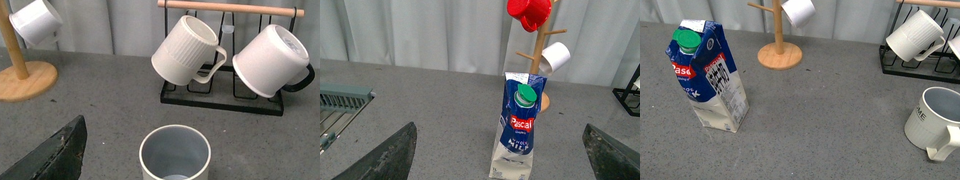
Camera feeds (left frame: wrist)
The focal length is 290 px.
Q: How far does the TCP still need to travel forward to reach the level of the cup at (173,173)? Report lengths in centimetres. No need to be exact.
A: 19 centimetres.
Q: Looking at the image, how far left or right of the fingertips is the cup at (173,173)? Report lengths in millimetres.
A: Left 12 millimetres.
